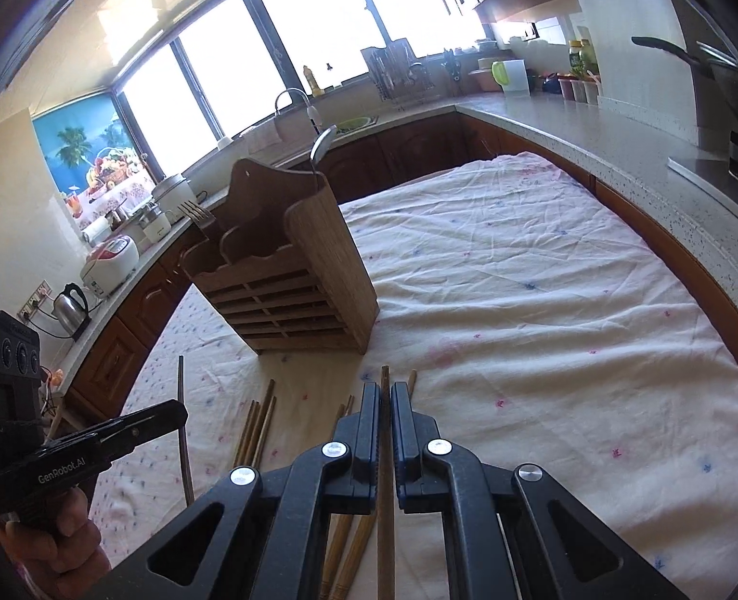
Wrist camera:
Give the depth of pixel (494, 324) relative to the camera. Report lengths in cm. Roughly is fine. Don't use digits.
twenty-three centimetres
What's the camera depth reading for the fork near (197, 214)? Report lengths in cm. Roughly is fine. Don't use digits.
twenty-seven centimetres
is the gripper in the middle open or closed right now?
nearly closed, pinching a stick
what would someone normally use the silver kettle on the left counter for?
boiling water
distance camera pixel (178, 307)
Report lengths in cm. Roughly is fine. Don't use digits.
fifty-five centimetres
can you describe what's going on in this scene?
a kitchen is seen from a gripper camera, with a table covered in a white cloth with small colored specks. a brown slatted utensil holder stands on the table with thin wooden sticks lying in front of it, and two black grippers are each holding a stick. counters with appliances and bright windows run around the back.
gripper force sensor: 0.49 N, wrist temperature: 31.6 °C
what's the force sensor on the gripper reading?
the gripper force sensor reads 0.49 N.
